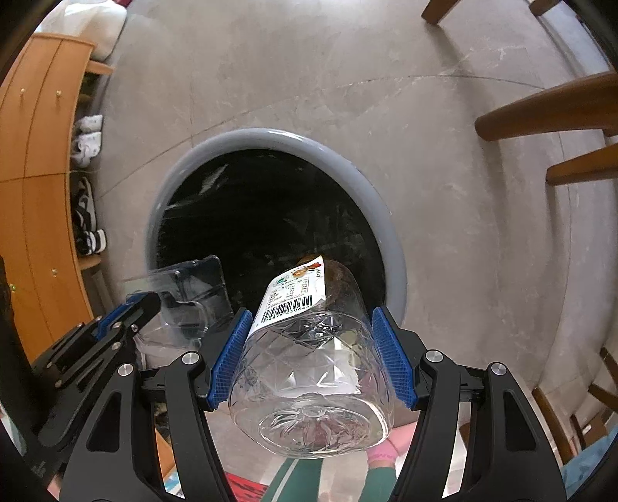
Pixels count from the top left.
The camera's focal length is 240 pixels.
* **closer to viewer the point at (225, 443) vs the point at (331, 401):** point at (331, 401)
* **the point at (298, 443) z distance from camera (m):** 0.074
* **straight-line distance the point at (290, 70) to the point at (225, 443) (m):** 1.138
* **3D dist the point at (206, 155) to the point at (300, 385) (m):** 0.168
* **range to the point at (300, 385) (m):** 0.078
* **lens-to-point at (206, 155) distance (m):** 0.158
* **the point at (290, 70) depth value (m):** 0.330
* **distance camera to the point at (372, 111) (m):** 0.318
